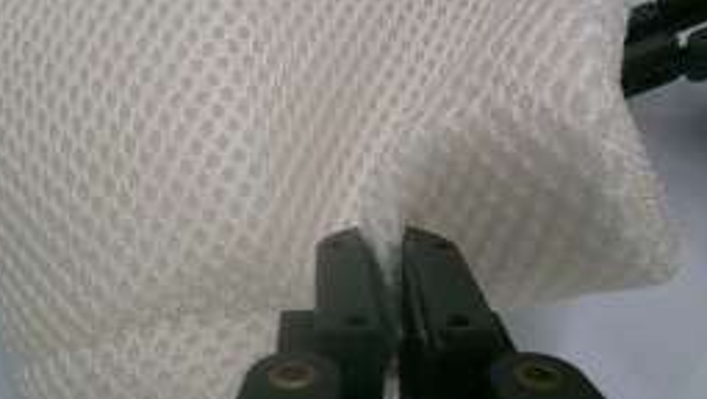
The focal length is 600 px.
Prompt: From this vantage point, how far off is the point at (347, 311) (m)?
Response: approximately 0.083 metres

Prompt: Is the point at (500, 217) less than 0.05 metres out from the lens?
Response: nope

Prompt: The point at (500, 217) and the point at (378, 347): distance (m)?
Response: approximately 0.056 metres

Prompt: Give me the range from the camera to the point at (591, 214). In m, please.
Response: approximately 0.116 metres

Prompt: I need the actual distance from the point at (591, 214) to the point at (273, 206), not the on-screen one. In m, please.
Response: approximately 0.062 metres

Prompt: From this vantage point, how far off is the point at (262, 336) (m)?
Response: approximately 0.115 metres

